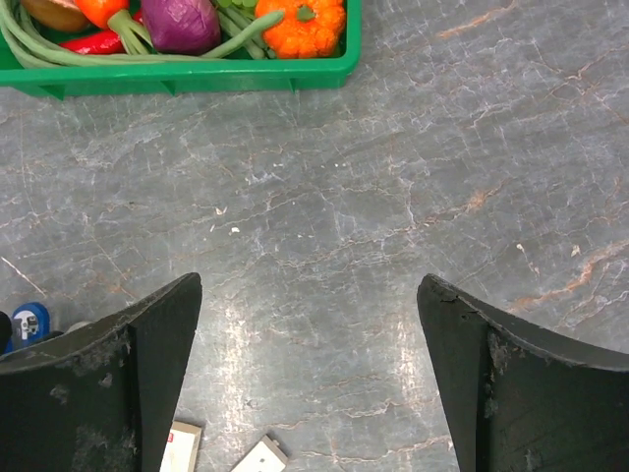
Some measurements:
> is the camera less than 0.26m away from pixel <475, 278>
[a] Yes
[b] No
[b] No
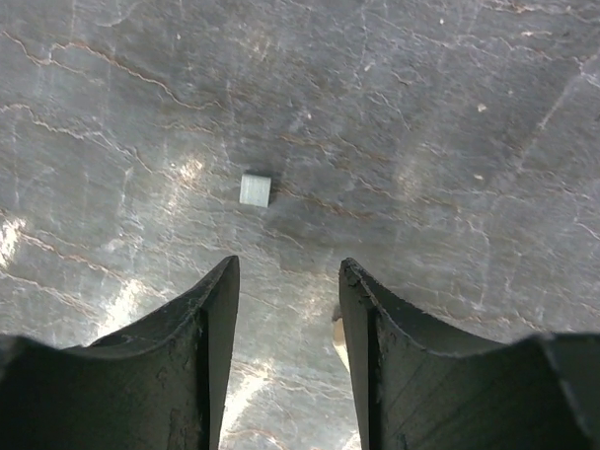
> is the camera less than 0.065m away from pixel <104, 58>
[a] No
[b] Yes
[a] No
